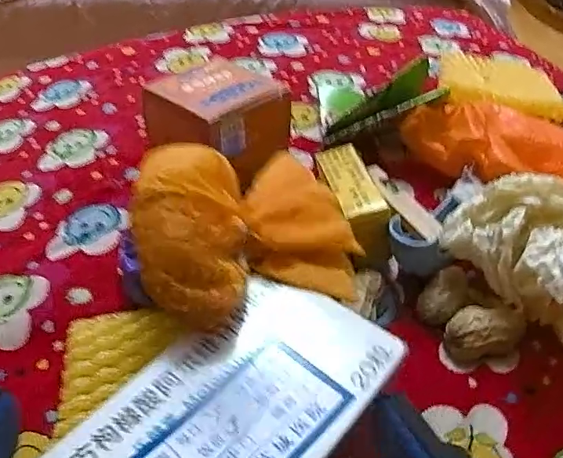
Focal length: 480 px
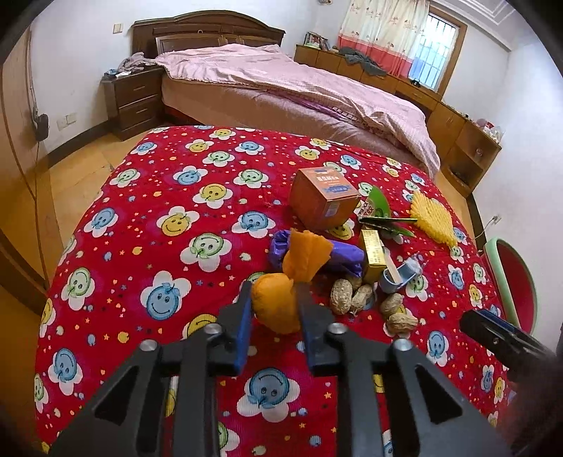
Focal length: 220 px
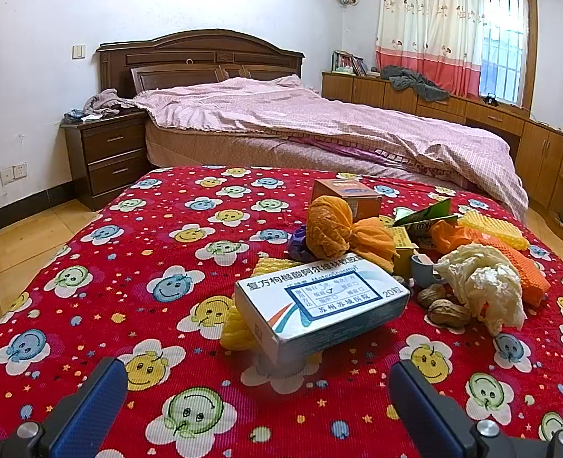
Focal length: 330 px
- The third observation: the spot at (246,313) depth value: 16.1 centimetres.
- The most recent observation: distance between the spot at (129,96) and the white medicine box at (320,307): 216.5 centimetres.
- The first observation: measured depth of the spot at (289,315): 12.8 centimetres.
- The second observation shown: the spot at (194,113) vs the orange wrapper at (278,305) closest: The orange wrapper at (278,305).
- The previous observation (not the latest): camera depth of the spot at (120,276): 13.9 centimetres.
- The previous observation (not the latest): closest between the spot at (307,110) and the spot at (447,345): The spot at (447,345).
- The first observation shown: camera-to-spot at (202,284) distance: 11.5 centimetres.
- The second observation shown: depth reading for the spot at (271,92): 92.8 centimetres.
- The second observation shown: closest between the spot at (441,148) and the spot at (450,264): The spot at (450,264).
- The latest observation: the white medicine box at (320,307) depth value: 15.9 centimetres.
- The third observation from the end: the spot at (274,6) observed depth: 87.3 centimetres.
